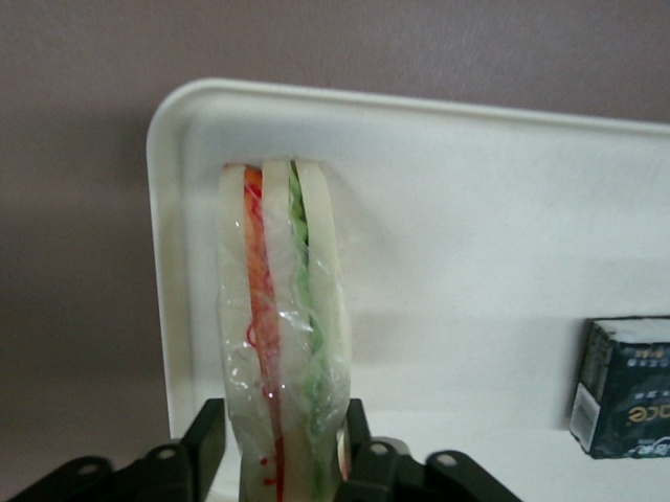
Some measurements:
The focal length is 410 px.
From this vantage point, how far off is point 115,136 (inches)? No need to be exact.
8
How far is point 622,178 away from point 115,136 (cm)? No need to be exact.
24
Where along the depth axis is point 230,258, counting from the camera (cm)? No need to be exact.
15
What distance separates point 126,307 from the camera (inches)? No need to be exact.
9
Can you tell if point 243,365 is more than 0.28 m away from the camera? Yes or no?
no
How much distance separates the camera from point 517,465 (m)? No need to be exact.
0.25
